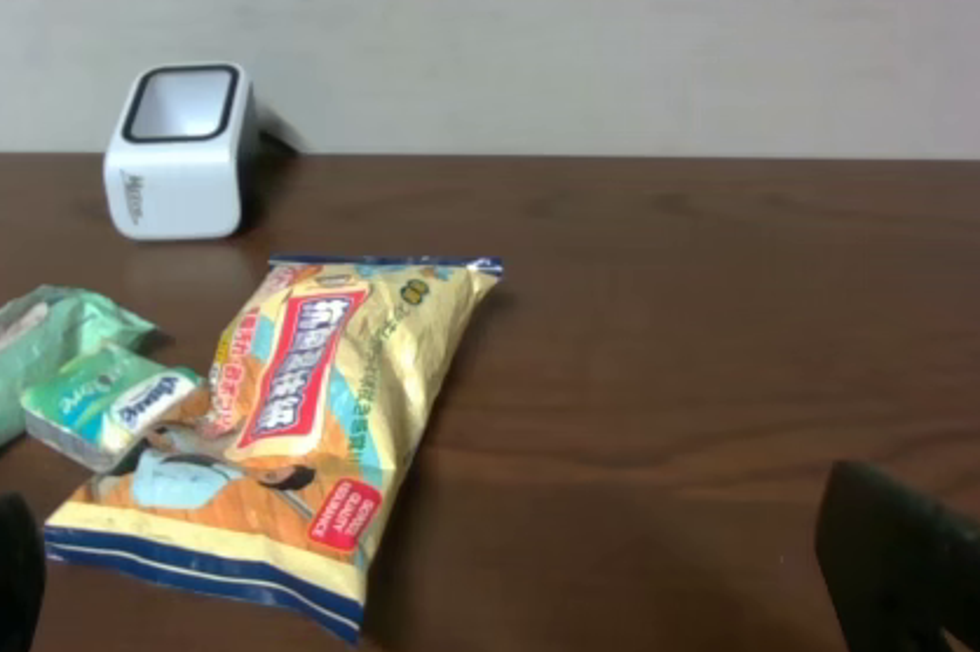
At what distance from the camera does the snack bag at column 245, row 510 appear? 25.4 centimetres
Is the snack bag at column 245, row 510 positioned to the left or right of the gripper in this frame? left
